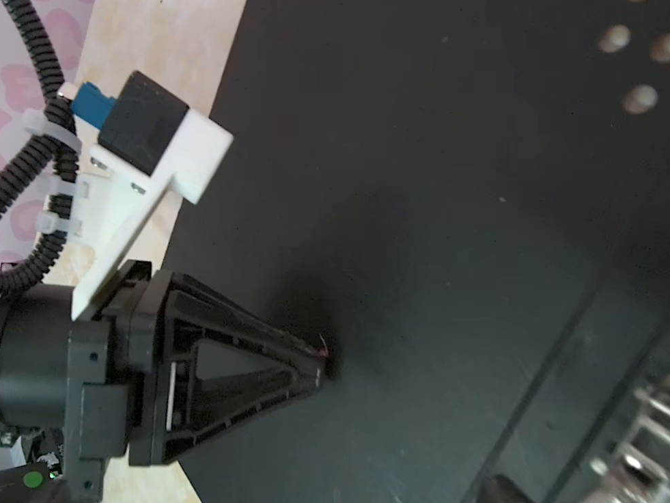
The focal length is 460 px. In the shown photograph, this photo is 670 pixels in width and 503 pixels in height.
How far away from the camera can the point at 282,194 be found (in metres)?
0.247

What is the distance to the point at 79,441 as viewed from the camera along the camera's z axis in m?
0.152

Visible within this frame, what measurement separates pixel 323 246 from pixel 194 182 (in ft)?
0.256

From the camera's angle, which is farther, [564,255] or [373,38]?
[373,38]

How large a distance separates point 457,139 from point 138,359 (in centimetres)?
14.6

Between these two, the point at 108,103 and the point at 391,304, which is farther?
the point at 391,304

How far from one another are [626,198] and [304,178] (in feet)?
0.447

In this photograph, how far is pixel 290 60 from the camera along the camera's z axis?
250 mm

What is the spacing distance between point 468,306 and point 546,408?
0.040 m

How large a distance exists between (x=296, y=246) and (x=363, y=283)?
4.5 cm

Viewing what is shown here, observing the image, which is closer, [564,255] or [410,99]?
[564,255]

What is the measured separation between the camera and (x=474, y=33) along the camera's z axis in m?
0.189

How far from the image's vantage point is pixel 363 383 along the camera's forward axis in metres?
0.210

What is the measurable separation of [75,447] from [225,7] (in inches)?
10.20

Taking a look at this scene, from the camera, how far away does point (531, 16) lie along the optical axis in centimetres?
17.6

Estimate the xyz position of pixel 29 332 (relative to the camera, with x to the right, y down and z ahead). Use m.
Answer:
(-0.121, 0.030, 0.166)

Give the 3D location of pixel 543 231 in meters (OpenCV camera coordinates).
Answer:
(0.071, -0.007, 0.170)

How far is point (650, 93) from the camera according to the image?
154 mm

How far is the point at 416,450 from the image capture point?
0.193 m

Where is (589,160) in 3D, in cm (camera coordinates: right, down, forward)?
(8.2, -2.8, 16.3)

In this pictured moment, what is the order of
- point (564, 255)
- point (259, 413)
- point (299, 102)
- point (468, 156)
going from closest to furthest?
point (564, 255)
point (468, 156)
point (259, 413)
point (299, 102)

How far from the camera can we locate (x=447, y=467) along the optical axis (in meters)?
0.185

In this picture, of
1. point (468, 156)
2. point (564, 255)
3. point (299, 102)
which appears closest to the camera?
point (564, 255)
